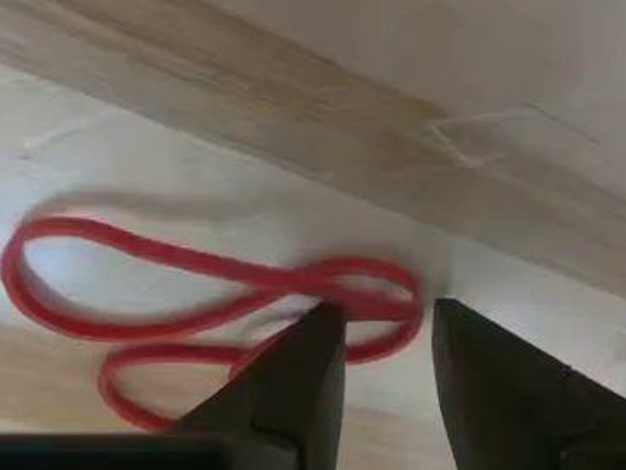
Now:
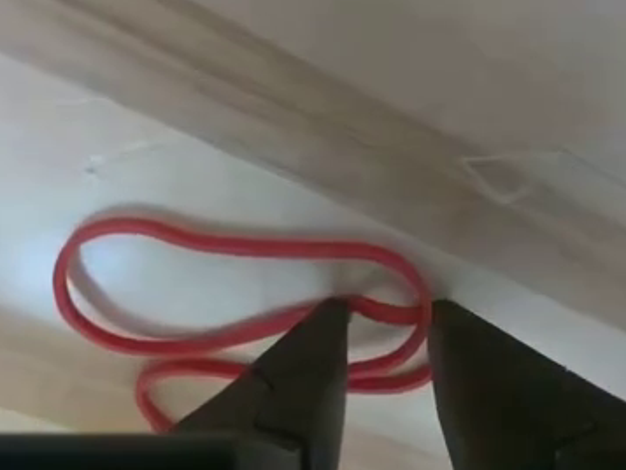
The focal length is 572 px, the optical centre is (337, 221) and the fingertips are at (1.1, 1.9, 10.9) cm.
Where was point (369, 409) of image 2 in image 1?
[355, 384]
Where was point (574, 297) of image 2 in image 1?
[548, 257]
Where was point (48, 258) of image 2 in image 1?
out of view
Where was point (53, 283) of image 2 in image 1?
[1, 279]
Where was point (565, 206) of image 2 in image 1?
[539, 167]
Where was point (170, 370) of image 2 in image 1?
[138, 358]
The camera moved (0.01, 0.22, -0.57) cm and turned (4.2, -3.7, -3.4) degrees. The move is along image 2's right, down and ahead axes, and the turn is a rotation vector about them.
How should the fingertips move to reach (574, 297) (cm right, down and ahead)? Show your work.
In image 1: (548, 257)
Lens distortion: small
Corrected for the turn = (548, 257) rotated by (-4.2, 3.7, 3.4) degrees = (589, 315)
Parallax in y = 315 − 297 = 18 px
Pixels from centre = 315 − 221 = 94 px
Depth = (focal length × move down − pixels from centre × move ahead) ÷ parallax = (572 × 0.22 − 94 × (-0.57)) ÷ 18 = (125.84 − (-53.58)) ÷ 18 = 179.42 ÷ 18 = 10.0 cm
Right of the camera = (x − centre x) × depth ÷ focal length = (574 − 337) × 10.0 ÷ 572 = 4.1 cm
Down from the camera = (y − centre y) × depth ÷ focal length = (297 − 221) × 10.0 ÷ 572 = 1.3 cm
From the fingertips = (right, down, depth) − fingertips = (4.1, 1.3, 10.0) − (1.1, 1.9, 10.9) = (3.0, -0.6, -0.9) cm
If I closed now, would that point be between the fingertips? maybe
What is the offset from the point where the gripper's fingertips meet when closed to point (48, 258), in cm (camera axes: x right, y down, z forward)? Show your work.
In image 1: out of view, so can't triangulate
Depth ≈ 9.7 cm
Right of the camera = (x − centre x) × depth ÷ focal length = (48 − 337) × 9.7 ÷ 572 = -4.9 cm
Down from the camera = (y − centre y) × depth ÷ focal length = (258 − 221) × 9.7 ÷ 572 = 0.6 cm
From the fingertips = (right, down, depth) − fingertips = (-4.9, 0.6, 9.7) − (1.1, 1.9, 10.9) = (-6.0, -1.3, -1.2) cm
If I closed now, would that point be between the fingertips? no
